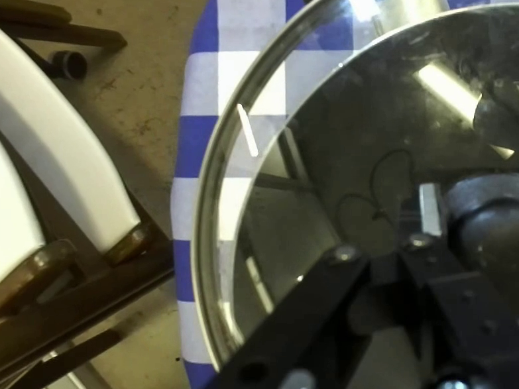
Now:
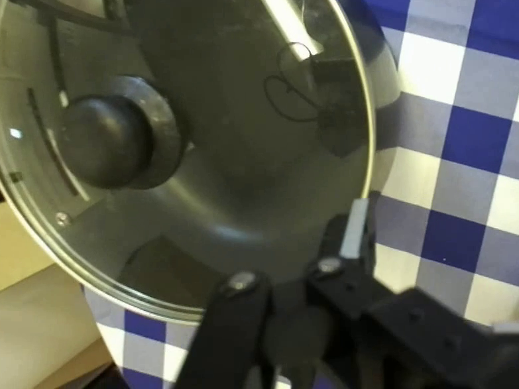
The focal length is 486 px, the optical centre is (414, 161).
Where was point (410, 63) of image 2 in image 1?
out of view
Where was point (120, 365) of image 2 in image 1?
out of view
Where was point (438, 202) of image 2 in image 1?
out of view
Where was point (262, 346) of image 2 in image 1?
on the gripper
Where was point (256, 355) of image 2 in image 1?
on the gripper
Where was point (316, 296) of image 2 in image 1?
on the gripper
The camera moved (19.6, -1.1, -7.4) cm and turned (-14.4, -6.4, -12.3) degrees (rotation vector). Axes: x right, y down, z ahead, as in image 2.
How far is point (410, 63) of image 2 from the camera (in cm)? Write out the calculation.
Same point in image 1: out of view, so can't triangulate
Estimated depth ≈ 34.3 cm
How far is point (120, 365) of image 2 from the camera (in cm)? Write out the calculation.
Same point in image 1: out of view, so can't triangulate
Estimated depth ≈ 47.8 cm
